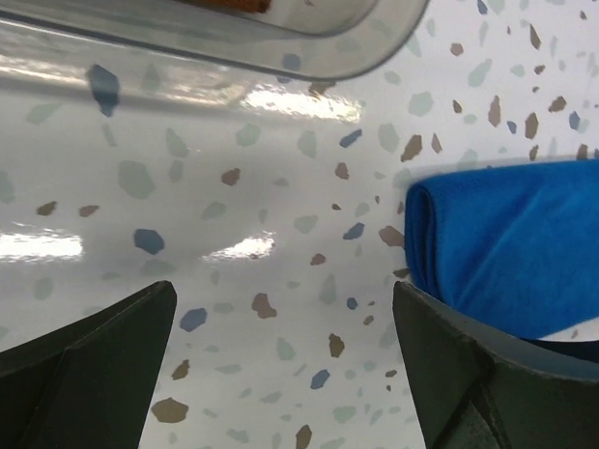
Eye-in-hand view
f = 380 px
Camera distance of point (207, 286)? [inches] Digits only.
8.2
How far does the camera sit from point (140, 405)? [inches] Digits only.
4.6
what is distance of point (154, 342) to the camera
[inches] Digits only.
5.0
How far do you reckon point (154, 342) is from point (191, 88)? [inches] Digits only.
4.7
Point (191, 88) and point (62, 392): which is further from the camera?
point (191, 88)
